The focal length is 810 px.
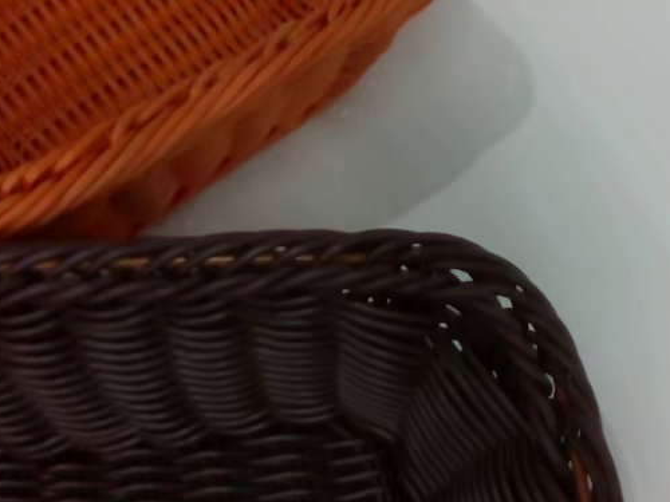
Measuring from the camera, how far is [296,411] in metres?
0.27

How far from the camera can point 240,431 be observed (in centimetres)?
27.0

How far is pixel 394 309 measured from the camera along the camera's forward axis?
22.9 centimetres

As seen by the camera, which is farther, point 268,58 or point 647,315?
point 647,315

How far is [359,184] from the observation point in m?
0.32

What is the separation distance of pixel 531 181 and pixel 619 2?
10.4cm

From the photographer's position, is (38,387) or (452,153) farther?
(452,153)

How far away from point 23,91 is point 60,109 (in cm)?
1.6

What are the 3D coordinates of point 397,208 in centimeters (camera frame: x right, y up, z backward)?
(2.4, 1.7, -31.4)

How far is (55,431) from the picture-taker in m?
0.26

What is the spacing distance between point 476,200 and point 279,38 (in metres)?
0.12

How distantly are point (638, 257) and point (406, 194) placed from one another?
92 millimetres

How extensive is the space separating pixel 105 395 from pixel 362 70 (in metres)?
0.15

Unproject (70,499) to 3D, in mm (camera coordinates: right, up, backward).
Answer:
(-84, -80, -266)

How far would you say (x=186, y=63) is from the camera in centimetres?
33.0

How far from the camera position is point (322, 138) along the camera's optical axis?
0.33 m

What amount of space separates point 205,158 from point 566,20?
18.1 cm

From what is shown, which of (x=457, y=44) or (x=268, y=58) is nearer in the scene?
(x=268, y=58)

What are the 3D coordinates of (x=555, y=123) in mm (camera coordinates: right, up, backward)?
(91, 53, -331)

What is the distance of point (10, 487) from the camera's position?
0.27m

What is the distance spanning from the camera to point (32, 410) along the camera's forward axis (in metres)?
0.25
